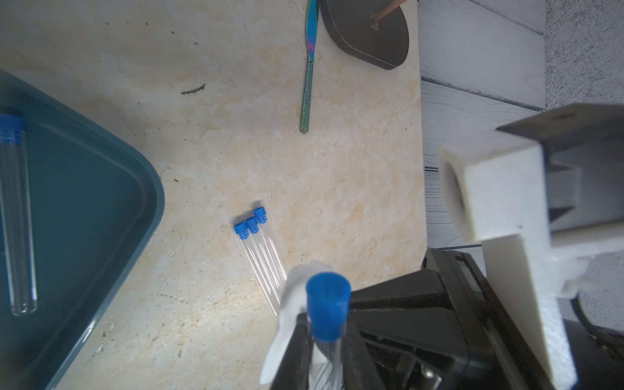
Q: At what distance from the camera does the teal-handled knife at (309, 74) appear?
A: 35.1 cm
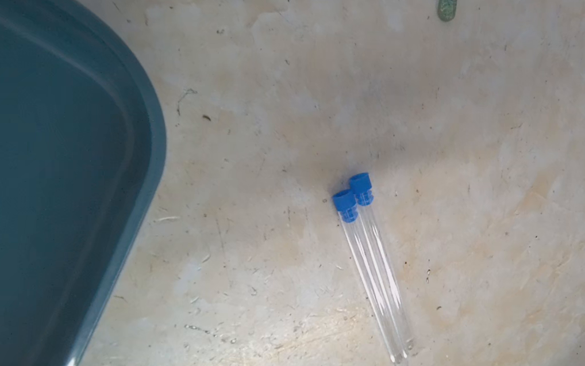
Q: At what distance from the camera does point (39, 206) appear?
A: 23.6 cm
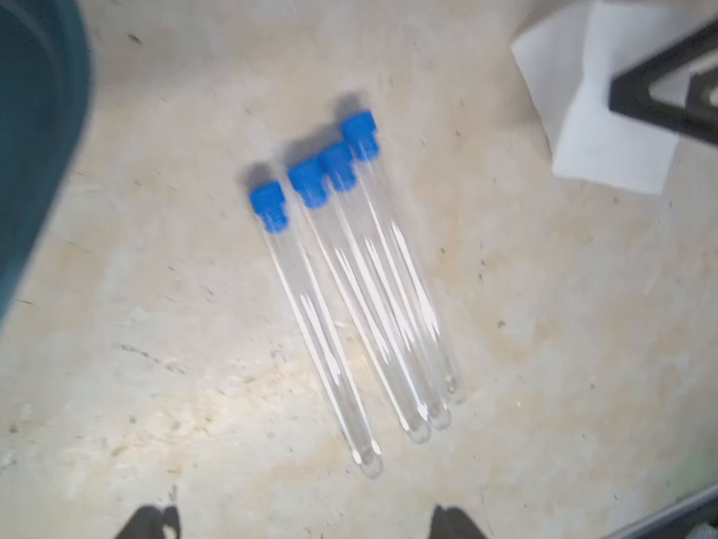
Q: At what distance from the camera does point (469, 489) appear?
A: 31.3 cm
